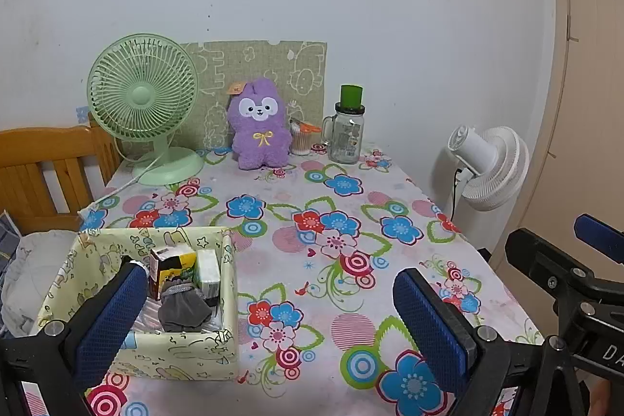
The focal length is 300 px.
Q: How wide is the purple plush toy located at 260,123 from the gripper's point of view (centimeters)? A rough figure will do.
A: 13cm.
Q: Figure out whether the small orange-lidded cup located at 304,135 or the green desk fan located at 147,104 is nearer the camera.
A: The green desk fan.
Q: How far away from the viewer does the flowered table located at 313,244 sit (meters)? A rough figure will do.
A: 0.47m.
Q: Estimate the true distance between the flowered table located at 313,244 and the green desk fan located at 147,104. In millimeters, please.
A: 383mm.
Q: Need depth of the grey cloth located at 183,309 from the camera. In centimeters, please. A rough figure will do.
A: 27cm.
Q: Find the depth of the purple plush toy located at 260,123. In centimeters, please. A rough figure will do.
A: 67cm.
